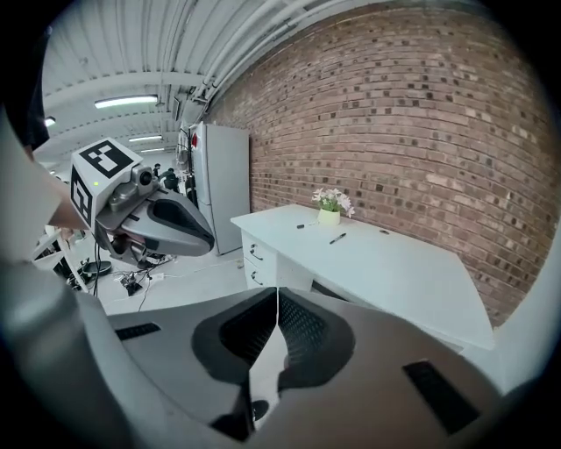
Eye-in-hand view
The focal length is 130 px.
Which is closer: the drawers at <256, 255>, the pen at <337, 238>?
The pen

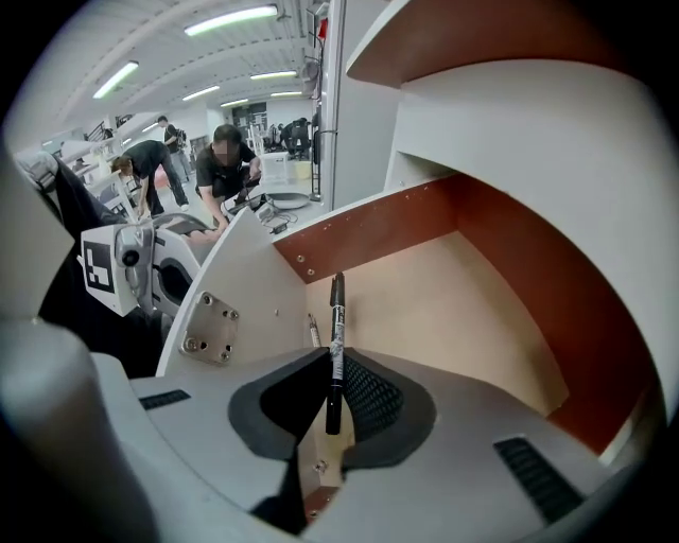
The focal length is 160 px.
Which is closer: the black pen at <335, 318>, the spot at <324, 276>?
The black pen at <335, 318>

